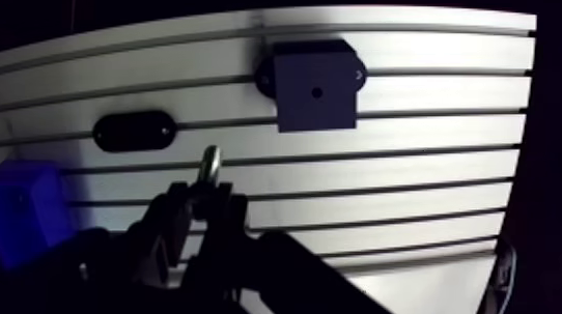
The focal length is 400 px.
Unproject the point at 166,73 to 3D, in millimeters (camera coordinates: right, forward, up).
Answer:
(-125, 417, 92)

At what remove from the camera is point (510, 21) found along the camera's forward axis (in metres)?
0.39

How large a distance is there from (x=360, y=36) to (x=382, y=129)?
0.364 ft

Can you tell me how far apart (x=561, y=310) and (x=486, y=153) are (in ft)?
8.42

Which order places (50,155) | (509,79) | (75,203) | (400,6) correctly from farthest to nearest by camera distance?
(75,203) → (50,155) → (509,79) → (400,6)

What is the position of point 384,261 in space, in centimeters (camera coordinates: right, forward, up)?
(14.7, 54.0, -14.9)

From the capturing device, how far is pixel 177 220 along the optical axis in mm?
149

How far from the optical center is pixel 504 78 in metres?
0.42

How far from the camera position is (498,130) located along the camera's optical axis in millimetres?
450

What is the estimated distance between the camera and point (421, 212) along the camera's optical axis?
0.50m

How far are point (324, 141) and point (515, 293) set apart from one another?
218.7 centimetres

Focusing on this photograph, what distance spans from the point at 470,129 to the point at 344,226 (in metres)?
0.20

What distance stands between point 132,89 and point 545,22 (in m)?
1.60

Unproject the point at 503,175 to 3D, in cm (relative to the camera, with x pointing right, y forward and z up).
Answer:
(30.2, 47.9, -2.5)

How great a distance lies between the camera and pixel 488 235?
52.4 centimetres

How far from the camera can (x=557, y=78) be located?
1401 mm

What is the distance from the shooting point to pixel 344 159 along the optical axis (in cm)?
46.7

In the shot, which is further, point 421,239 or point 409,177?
point 421,239

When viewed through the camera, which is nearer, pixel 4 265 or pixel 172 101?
pixel 172 101

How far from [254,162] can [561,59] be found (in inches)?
62.41

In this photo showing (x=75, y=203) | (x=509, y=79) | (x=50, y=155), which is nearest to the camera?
(x=509, y=79)

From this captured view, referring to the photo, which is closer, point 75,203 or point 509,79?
point 509,79

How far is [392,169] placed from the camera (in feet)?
1.55
